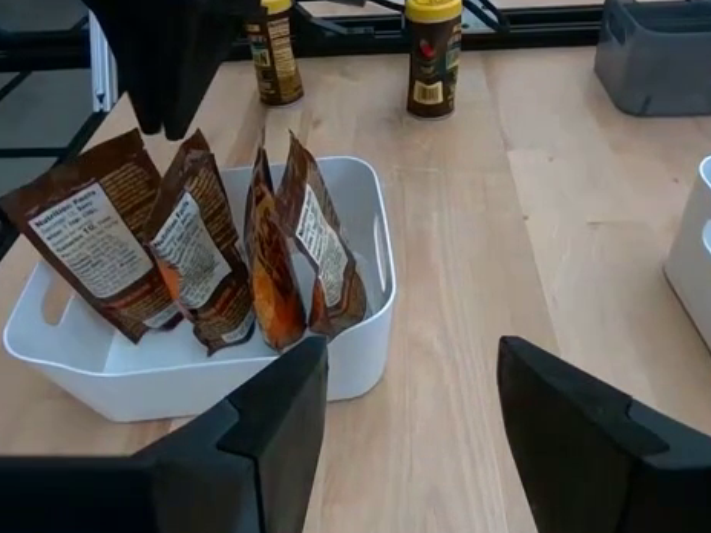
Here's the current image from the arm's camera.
What's the camera depth reading for the surface at (439, 107)? Roughly is fine. Don't use digits.
=> forty-nine centimetres
What's the camera depth reading for the surface at (359, 88)? Roughly is fine. Don't use digits.
=> fifty-five centimetres
What's the camera depth reading for the surface at (668, 138)? Roughly is fine. Don't use digits.
=> forty-five centimetres
What's the camera depth reading for the surface at (537, 265)? Roughly is fine. Don't use digits.
=> thirty-five centimetres
